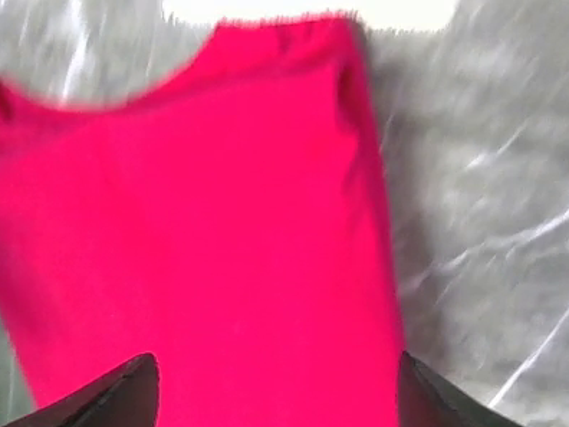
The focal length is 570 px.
sideways alignment to the red cloth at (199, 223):
left: 0.038 m
tool tip to the red cloth along axis:
0.105 m
